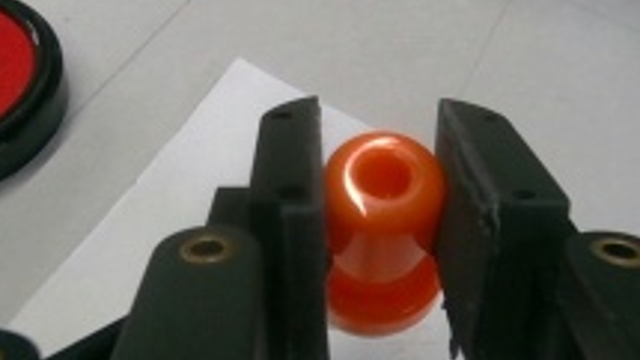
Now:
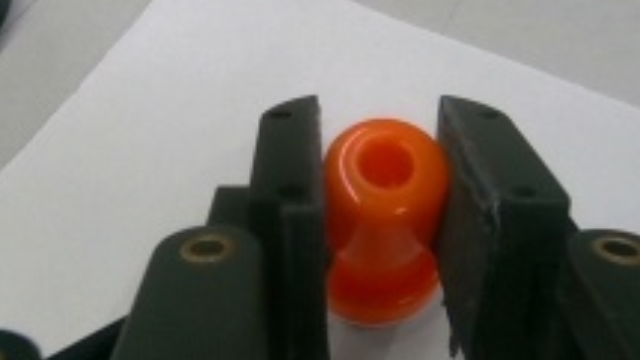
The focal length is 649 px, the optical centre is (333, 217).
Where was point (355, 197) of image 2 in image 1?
moved
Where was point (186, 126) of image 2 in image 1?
hidden
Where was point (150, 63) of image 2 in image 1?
[194, 166]
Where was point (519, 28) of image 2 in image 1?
hidden
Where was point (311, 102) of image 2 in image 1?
on the gripper
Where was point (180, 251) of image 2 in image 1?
on the gripper
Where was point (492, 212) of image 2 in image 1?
on the gripper
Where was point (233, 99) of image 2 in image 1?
hidden
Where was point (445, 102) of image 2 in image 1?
on the gripper
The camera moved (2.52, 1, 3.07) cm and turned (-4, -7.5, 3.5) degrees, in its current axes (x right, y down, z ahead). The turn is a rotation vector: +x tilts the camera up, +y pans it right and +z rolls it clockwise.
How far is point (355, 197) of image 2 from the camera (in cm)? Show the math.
Match in image 1: it moved, so can't triangulate
Estimated depth ≈ 9.9 cm
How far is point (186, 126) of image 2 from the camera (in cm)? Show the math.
Match in image 1: hidden, so can't triangulate
Estimated depth ≈ 13.5 cm
